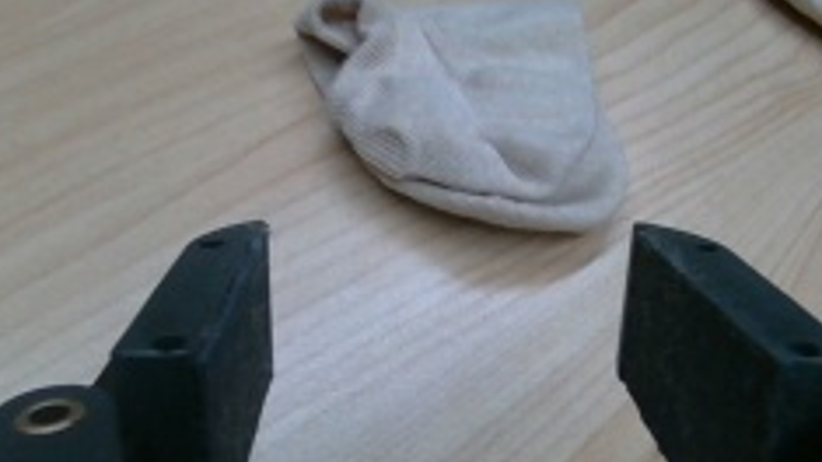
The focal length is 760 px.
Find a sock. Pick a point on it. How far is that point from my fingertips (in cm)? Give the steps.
Where the fingertips would meet: at (439, 289), depth ≈ 11.4 cm
Sock: at (452, 82), depth ≈ 20.9 cm
Forward = object depth − fingertip depth = 20.9 − 11.4 = 9.5 cm
Right of the fingertips ≈ 1.2 cm
Down from the fingertips ≈ -5.1 cm
Straight-line distance = √(forward² + right² + down²) = √(9.5² + 1.2² + (-5.1)²) = 10.8 cm
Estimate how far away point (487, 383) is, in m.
0.173
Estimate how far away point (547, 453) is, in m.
0.164
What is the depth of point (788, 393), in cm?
7.1
